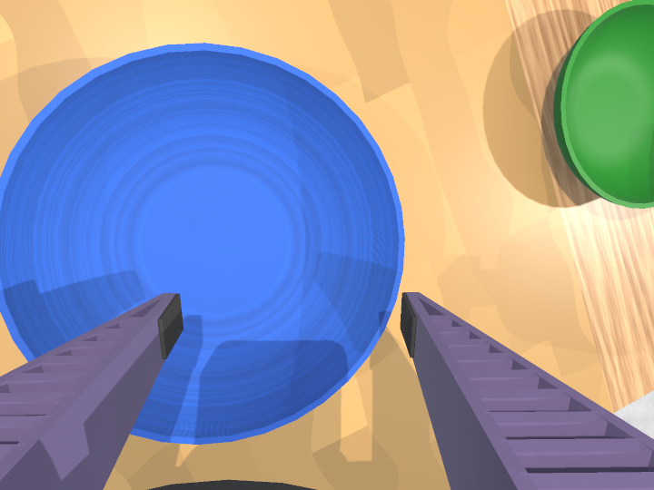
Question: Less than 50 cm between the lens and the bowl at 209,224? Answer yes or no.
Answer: yes

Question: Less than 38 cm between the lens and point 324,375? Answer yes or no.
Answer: yes

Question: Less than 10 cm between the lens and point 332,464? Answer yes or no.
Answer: no

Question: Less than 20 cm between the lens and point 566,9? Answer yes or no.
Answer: no

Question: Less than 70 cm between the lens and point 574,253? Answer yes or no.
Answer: yes

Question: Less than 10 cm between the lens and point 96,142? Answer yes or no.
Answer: no

